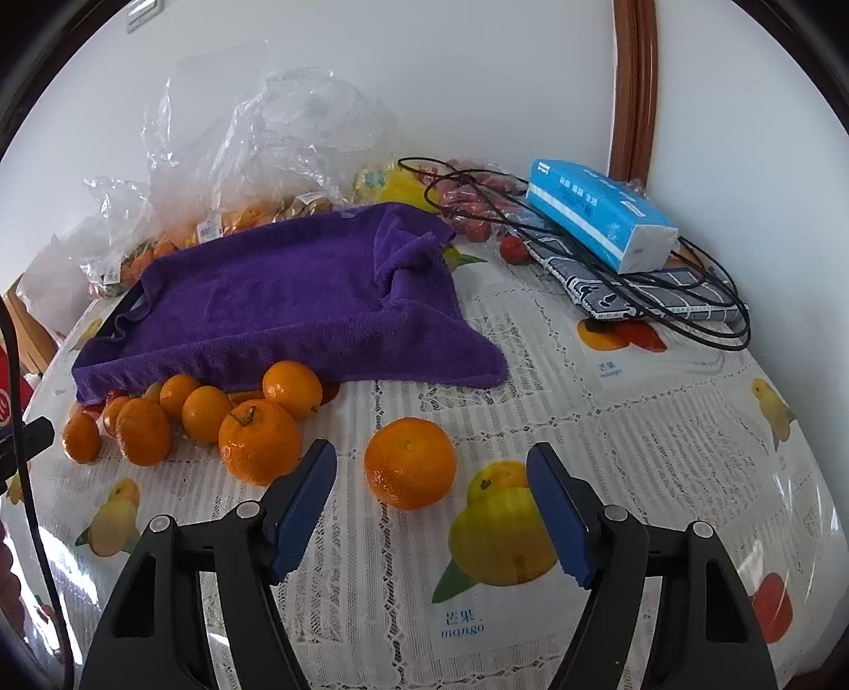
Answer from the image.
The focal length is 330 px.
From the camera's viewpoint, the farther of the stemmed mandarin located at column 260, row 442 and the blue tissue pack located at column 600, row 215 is the blue tissue pack.
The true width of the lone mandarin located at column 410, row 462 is 4.1 cm.
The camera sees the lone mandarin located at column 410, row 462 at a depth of 13.0 cm.
